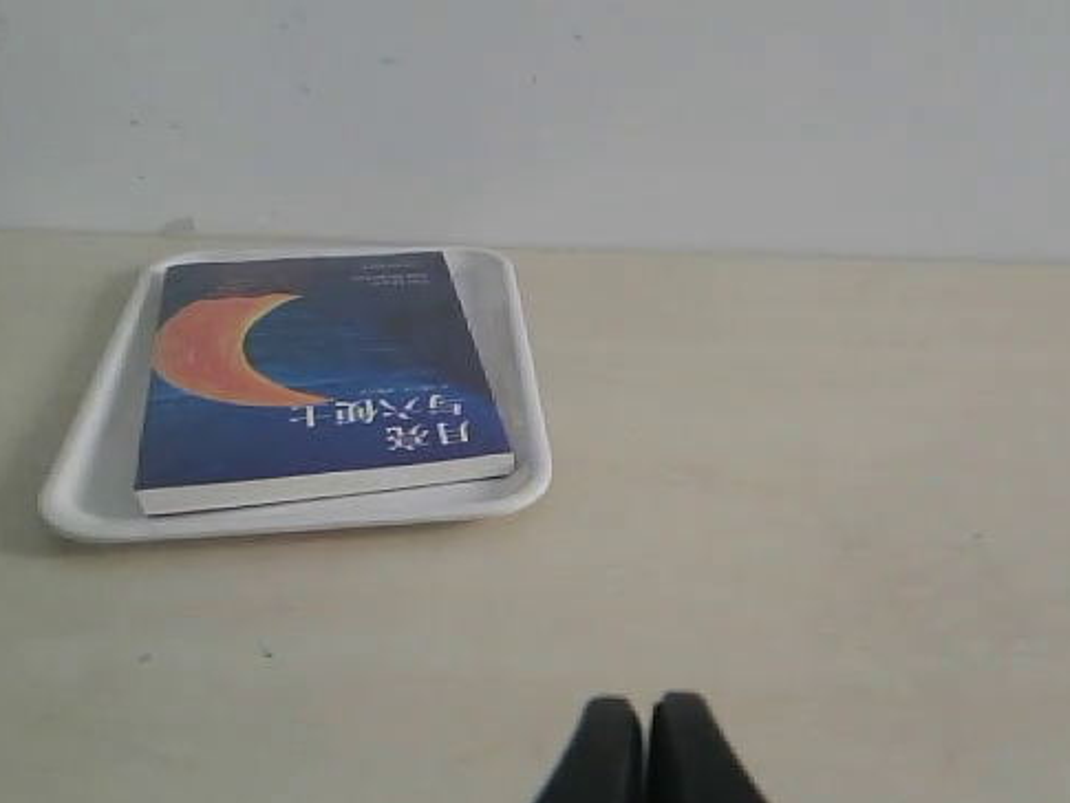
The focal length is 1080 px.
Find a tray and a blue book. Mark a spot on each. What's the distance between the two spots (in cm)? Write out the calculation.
Tray: at (89, 501), depth ≈ 43.3 cm
Blue book: at (314, 376), depth ≈ 50.3 cm
Difference across the image ≈ 8.7 cm
Depth difference = 50.3 − 43.3 = 7.0 cm
Distance = √(difference across the image² + depth difference²) = √(8.7² + 7.0²) = 11.2 cm
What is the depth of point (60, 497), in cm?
42.9
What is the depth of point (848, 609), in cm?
41.6
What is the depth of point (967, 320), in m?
0.637
